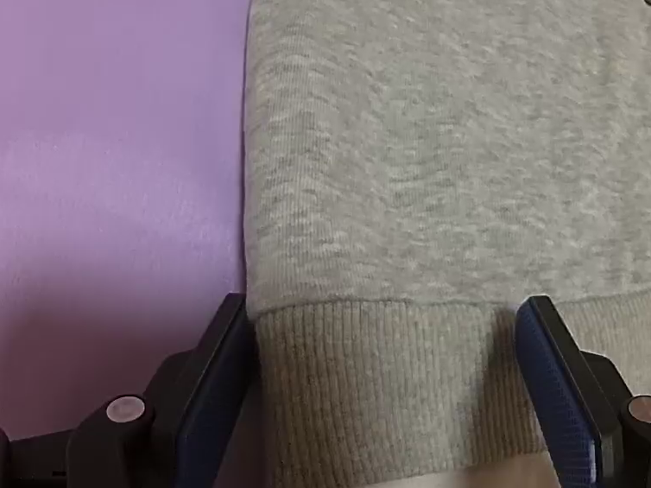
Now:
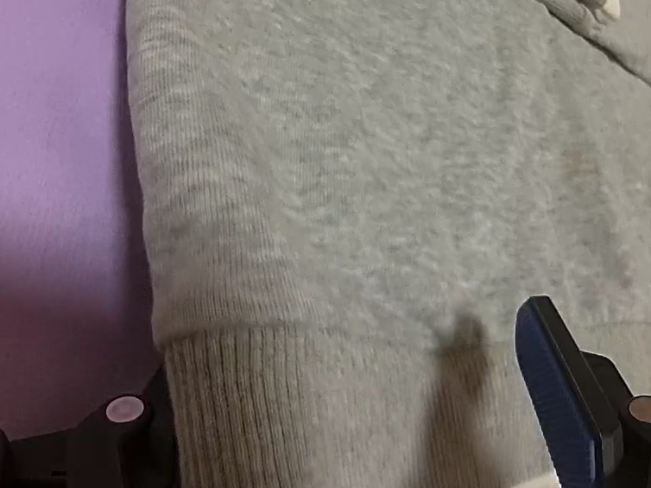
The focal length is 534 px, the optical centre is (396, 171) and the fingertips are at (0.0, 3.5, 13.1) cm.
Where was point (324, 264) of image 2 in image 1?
[438, 224]
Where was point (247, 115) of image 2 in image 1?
[368, 103]
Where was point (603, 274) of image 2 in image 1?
out of view
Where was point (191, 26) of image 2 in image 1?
[313, 35]
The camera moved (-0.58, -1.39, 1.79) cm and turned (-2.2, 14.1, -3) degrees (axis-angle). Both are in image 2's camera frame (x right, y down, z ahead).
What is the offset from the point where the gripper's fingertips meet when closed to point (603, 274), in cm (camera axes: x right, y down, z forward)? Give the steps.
Same point in image 1: out of view, so can't triangulate
Depth by eye ≈ 17.9 cm
Right of the camera ≈ 7.4 cm
Down from the camera ≈ 3.7 cm
From the fingertips = (right, down, depth) - fingertips = (7.4, 3.7, 17.9) - (0.0, 3.5, 13.1) = (7.4, 0.2, 4.8) cm
Between the fingers? no
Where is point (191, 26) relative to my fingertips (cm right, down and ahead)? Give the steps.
Same point in image 1: (313, 35)
Lens distortion: too large to triangulate
Depth by eye ≈ 12.7 cm
Right of the camera ≈ -5.3 cm
Down from the camera ≈ -3.7 cm
From the fingertips = (right, down, depth) - fingertips = (-5.3, -3.7, 12.7) - (0.0, 3.5, 13.1) = (-5.3, -7.2, -0.4) cm
Between the fingers? no
